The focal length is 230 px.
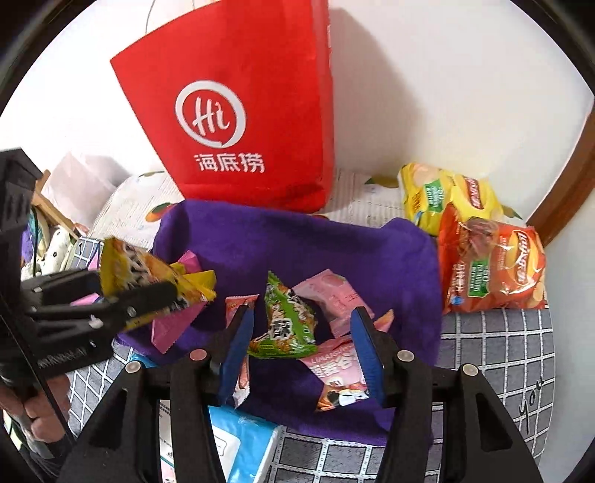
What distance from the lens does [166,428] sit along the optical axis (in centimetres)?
12.5

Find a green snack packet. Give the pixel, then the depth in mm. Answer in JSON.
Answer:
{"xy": [286, 323], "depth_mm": 159}

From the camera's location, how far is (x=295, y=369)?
7.92 inches

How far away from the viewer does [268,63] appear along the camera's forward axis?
5.34 inches

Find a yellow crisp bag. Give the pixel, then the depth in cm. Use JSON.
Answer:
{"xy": [445, 194], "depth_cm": 24.0}

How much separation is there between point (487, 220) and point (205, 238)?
0.359 metres

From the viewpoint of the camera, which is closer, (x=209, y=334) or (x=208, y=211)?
(x=209, y=334)

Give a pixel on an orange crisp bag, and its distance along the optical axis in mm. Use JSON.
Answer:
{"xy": [490, 272], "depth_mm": 188}

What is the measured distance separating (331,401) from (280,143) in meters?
0.243

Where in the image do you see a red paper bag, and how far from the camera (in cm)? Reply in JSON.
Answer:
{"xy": [241, 111], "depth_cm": 17.9}

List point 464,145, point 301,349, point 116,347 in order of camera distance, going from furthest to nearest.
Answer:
point 464,145, point 116,347, point 301,349

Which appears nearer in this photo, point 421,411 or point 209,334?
point 421,411

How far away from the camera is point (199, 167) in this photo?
0.260 metres

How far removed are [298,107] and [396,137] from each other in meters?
0.188

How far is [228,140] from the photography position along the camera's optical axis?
21.2 cm

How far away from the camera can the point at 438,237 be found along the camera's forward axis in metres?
0.232

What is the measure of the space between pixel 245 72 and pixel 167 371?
0.210 m

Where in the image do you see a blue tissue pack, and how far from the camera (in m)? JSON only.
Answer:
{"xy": [244, 442], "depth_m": 0.122}

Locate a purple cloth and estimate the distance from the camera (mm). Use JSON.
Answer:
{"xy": [372, 252], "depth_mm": 246}

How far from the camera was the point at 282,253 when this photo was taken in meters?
0.269

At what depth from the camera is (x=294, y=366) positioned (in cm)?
20.2

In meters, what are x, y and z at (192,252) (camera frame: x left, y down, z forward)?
(0.147, 0.000, 0.284)

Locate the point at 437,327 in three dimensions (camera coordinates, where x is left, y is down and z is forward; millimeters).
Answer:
(-124, 68, 177)
